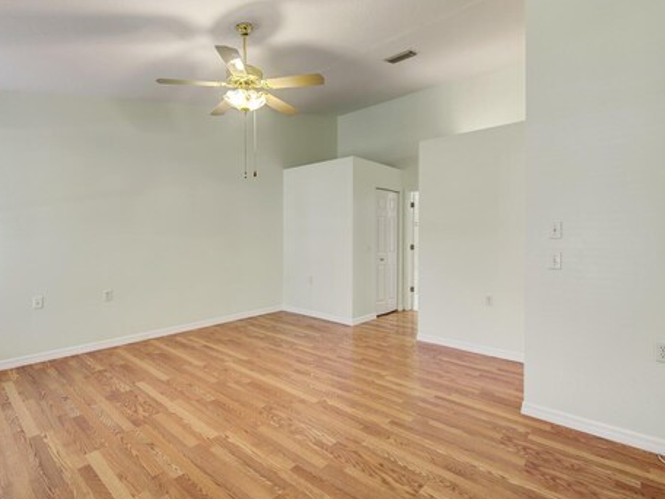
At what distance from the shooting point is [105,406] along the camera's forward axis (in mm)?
2771

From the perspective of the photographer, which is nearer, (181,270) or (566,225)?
(566,225)

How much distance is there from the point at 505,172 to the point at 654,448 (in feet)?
7.91

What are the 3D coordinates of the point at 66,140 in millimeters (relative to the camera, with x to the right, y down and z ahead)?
(-2903, -1186, 3678)

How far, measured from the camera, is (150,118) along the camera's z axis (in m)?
4.26

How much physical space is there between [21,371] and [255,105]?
344 centimetres

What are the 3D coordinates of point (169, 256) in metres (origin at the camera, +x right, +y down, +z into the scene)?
(-2.11, 0.07, 4.55)

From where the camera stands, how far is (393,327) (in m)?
5.03

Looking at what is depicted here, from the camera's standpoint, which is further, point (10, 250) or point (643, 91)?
point (10, 250)

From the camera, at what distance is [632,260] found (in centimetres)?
236

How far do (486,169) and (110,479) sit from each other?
157 inches

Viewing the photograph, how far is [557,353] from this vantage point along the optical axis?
8.66ft

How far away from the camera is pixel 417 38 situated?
338cm

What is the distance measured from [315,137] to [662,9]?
182 inches

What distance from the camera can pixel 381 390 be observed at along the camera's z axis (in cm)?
312

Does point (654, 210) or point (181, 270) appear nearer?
point (654, 210)

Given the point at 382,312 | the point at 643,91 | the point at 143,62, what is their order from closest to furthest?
the point at 643,91 < the point at 143,62 < the point at 382,312

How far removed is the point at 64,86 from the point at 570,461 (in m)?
5.12

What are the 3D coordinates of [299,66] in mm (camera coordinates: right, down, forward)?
(-363, -1948, 3720)

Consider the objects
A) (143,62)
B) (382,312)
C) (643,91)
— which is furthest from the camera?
(382,312)

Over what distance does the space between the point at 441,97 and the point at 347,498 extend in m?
4.80

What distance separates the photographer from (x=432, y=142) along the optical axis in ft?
13.9

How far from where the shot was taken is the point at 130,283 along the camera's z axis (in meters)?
4.24
